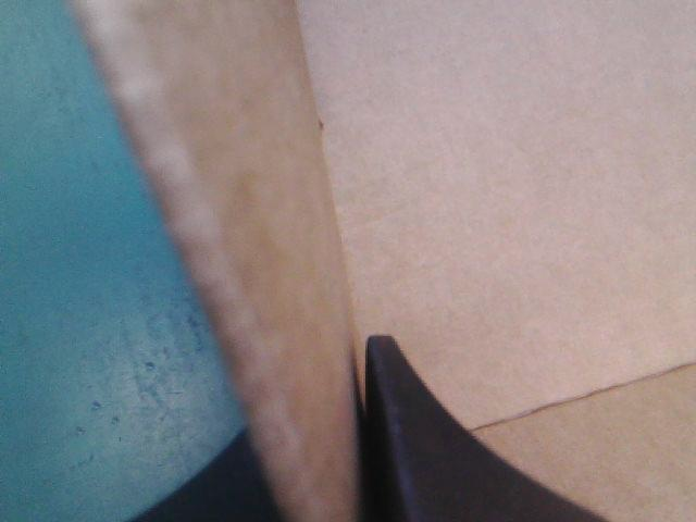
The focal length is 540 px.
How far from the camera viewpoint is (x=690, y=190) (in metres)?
0.221

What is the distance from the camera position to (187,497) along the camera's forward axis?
0.064m

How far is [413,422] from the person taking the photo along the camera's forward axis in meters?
0.081

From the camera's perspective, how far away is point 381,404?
0.288 ft

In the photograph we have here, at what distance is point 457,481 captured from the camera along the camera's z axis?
6.5 cm

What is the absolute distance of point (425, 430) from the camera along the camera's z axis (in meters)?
0.079

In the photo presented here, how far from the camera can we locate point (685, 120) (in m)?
0.220

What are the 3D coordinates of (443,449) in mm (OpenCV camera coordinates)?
(13, 29, 73)

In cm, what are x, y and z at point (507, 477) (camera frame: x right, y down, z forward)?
(2.0, 3.0, 6.6)

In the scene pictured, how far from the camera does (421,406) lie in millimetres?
86

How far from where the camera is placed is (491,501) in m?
0.060
